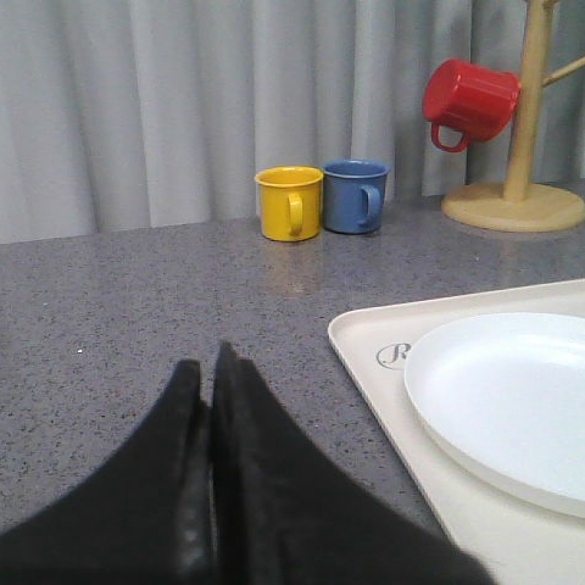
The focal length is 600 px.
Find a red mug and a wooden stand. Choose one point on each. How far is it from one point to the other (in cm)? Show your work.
Red mug: at (469, 98), depth ≈ 61.5 cm
Wooden stand: at (516, 206), depth ≈ 69.3 cm
Difference across the image ≈ 13.4 cm
Depth difference = 69.3 − 61.5 = 7.8 cm
Total distance = √(difference across the image² + depth difference²) = √(13.4² + 7.8²) = 15.5 cm
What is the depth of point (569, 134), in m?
0.79
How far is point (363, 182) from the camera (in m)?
0.65
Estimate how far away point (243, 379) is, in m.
0.11
